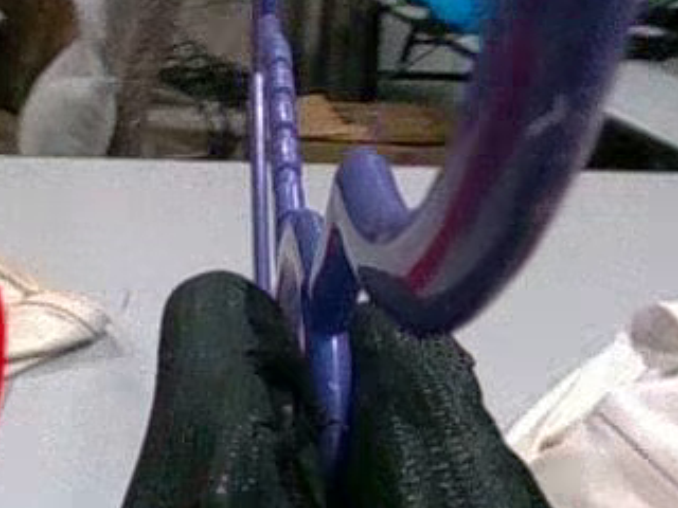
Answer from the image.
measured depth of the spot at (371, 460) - 68 millimeters
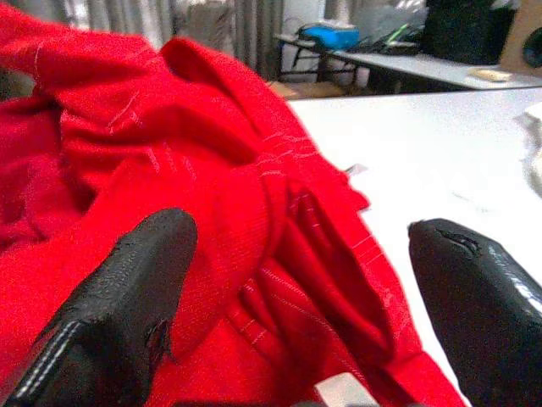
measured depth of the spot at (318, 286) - 143 millimeters
